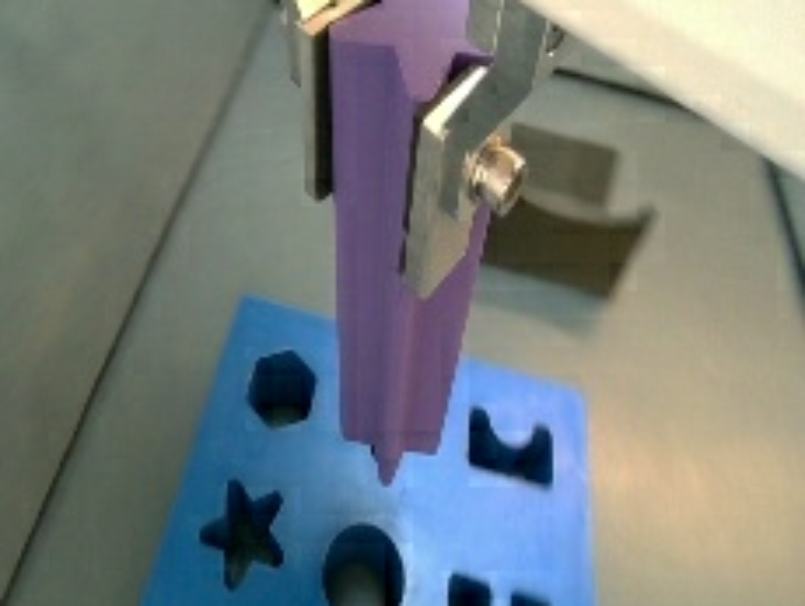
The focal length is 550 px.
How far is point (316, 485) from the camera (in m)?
0.312
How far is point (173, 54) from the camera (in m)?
0.485
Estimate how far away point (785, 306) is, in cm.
46.6
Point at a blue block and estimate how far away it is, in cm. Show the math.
Location: (481, 562)
Edges: (169, 534), (589, 534)
Size in the image = 589 − 169 = 420 px
Real size ≈ 23.3 cm
Depth = focal length × real size ÷ size in the image = 550 × 23.3 ÷ 420 = 30.5 cm
